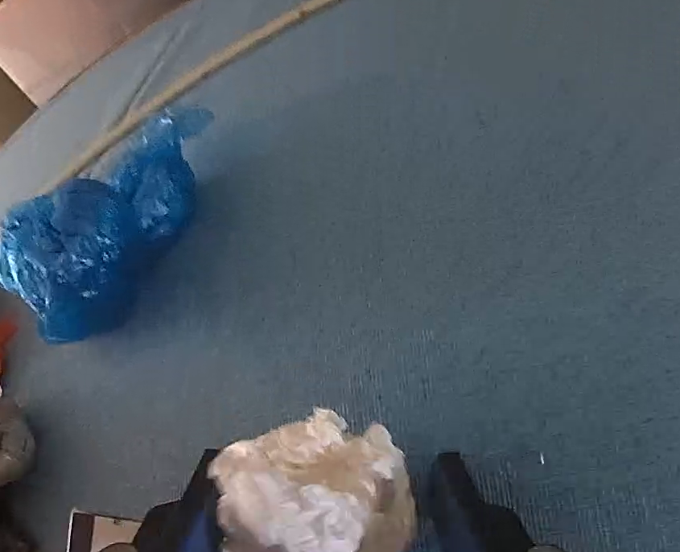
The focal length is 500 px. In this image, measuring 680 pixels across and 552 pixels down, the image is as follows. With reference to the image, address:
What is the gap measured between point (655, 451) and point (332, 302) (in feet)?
0.371

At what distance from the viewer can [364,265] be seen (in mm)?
174

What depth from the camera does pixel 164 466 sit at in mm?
157

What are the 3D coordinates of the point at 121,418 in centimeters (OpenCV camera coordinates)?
(-8.6, 5.5, 17.6)

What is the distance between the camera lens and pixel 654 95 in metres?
0.170

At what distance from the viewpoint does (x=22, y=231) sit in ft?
0.559

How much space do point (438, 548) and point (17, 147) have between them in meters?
0.555

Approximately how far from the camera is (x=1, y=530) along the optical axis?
15.7 cm

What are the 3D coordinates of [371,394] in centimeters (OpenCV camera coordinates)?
(0.9, 3.5, 14.5)

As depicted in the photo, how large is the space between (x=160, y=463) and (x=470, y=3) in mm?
286

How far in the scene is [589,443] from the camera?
11.3 centimetres

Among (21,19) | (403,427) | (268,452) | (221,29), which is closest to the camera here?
(268,452)

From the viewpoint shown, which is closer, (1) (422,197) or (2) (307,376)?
(2) (307,376)

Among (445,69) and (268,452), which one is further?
(445,69)

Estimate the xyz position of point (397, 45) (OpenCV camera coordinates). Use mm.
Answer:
(32, -127, 251)

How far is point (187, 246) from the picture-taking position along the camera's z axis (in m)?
0.217

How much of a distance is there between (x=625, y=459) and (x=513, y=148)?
4.75 inches

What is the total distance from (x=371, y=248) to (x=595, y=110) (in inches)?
4.35

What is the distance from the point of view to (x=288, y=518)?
0.321ft

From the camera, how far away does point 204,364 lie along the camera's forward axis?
0.577ft

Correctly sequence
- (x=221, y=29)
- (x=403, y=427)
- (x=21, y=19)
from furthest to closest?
(x=21, y=19) → (x=221, y=29) → (x=403, y=427)

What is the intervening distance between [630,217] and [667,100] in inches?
2.84
